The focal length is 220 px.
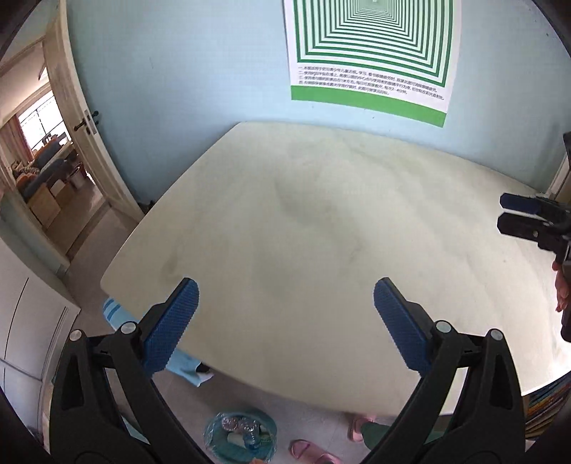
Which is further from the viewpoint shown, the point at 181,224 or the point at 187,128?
the point at 187,128

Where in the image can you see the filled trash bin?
(241, 434)

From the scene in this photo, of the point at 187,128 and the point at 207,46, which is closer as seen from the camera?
the point at 207,46

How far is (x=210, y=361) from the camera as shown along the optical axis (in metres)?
0.232

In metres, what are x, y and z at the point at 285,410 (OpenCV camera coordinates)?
(-0.002, 0.770, 0.664)

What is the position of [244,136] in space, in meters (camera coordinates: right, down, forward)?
(-0.125, -0.261, 0.610)

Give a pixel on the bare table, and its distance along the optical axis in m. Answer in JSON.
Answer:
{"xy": [321, 232], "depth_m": 0.360}

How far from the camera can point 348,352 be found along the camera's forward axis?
0.232 m

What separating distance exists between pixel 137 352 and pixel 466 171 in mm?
708

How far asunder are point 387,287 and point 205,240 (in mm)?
337

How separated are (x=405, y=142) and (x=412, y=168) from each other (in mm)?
136

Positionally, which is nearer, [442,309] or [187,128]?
[442,309]

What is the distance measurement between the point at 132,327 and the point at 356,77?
676 mm

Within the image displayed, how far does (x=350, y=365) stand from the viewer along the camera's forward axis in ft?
0.720

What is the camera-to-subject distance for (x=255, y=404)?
686mm

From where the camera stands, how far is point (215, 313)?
0.279 metres

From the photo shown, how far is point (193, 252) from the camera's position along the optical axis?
0.352m

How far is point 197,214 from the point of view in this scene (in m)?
0.411

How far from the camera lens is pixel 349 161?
48.6 centimetres
